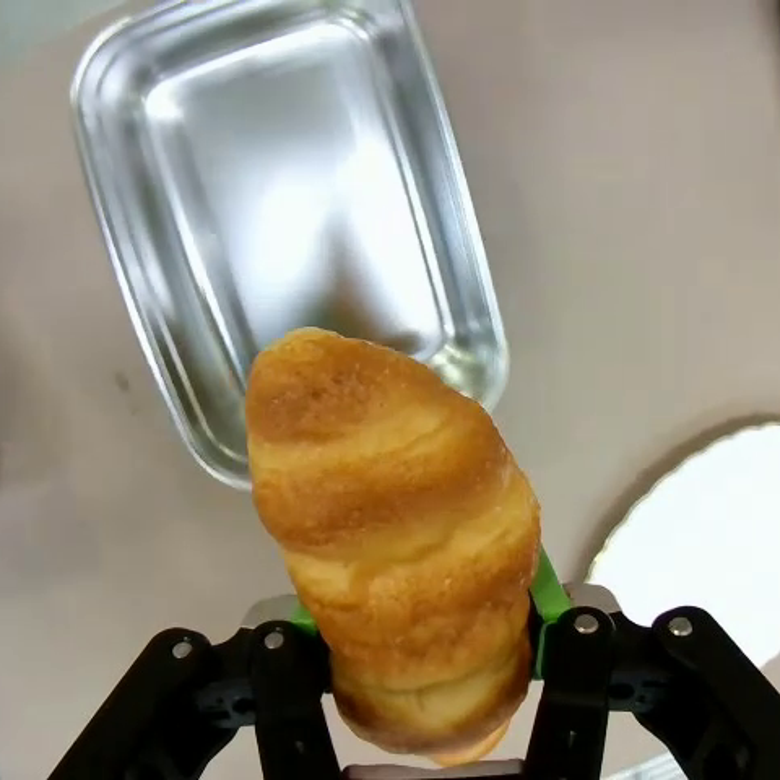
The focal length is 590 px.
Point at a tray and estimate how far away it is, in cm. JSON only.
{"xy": [270, 158], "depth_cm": 23.5}
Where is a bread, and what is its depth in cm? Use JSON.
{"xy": [397, 502], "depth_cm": 9.6}
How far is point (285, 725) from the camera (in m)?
0.083
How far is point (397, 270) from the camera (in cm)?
25.6
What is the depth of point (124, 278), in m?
0.197
